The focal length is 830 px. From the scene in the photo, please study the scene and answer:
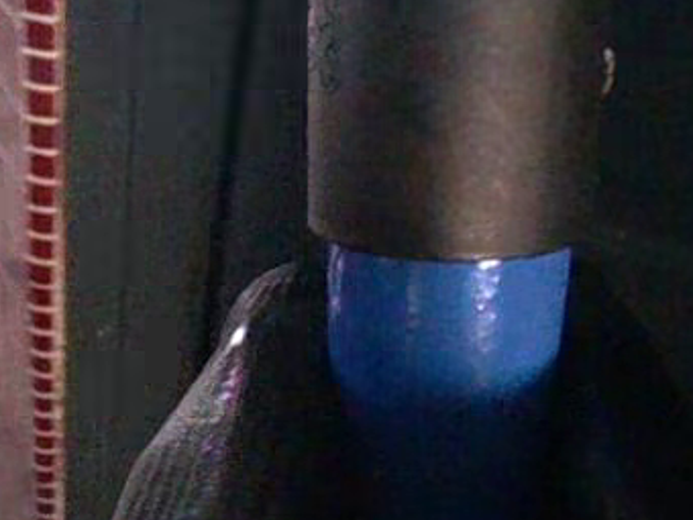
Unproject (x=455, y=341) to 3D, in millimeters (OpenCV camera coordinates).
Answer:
(8, 6, 63)

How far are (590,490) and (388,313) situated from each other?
0.065ft

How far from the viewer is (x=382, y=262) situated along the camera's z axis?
62mm

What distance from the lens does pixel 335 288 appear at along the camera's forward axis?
0.221 feet

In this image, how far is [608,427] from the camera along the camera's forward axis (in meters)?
0.064

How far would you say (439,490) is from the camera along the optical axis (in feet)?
0.221

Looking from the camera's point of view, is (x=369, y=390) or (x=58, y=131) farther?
(x=58, y=131)

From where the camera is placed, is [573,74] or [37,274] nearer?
[573,74]

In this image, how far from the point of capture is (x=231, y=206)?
1.712 feet

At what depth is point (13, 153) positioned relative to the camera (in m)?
0.471

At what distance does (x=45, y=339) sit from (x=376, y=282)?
1.691 ft

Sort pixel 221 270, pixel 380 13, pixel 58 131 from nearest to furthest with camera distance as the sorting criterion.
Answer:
pixel 380 13
pixel 58 131
pixel 221 270

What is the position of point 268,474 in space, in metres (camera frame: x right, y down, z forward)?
(-0.006, 0.016, 0.061)

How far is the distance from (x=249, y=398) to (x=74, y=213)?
0.445m

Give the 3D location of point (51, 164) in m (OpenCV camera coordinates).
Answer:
(-0.162, -0.053, 0.452)

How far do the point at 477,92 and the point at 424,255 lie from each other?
0.040ft

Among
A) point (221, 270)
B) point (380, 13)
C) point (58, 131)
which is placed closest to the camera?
point (380, 13)

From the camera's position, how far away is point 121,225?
1.658ft

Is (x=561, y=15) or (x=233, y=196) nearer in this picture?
(x=561, y=15)

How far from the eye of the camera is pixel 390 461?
67 mm

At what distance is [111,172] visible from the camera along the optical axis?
478 millimetres

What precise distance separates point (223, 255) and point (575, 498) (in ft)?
1.618
